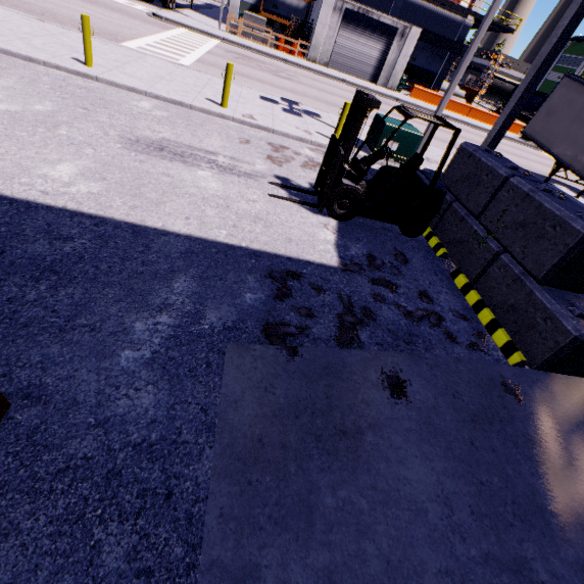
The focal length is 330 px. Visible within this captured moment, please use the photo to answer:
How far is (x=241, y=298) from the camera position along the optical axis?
4249 millimetres

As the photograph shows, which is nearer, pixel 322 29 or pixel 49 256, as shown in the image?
pixel 49 256

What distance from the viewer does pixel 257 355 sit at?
11.7ft

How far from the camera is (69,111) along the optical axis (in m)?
7.03

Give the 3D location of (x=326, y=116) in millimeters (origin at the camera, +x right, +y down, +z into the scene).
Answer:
(1418, -7306, 13727)

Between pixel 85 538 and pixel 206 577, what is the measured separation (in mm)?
839

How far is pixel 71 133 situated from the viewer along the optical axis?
20.7 feet

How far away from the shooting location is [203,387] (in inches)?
124

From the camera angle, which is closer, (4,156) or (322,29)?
(4,156)

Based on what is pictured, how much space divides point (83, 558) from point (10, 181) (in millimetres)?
5022

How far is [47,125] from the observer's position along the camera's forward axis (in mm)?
6274

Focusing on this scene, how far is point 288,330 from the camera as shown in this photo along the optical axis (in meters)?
4.07

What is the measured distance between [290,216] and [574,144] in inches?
613

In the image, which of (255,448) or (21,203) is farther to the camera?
(21,203)

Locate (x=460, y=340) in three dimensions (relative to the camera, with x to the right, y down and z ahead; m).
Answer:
(2.55, 0.74, 4.98)

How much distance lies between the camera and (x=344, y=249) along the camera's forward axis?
6027mm

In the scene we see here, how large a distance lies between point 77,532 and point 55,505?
24 centimetres

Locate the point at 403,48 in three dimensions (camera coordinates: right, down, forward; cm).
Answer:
(999, -2179, 2958)

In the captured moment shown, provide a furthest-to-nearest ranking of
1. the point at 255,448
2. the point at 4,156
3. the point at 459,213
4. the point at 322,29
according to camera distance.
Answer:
the point at 322,29 → the point at 459,213 → the point at 4,156 → the point at 255,448

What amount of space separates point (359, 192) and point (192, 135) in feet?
15.0

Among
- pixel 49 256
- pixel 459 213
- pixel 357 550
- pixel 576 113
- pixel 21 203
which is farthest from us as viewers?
pixel 576 113

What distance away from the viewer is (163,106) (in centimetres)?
911

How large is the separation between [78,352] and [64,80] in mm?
8986
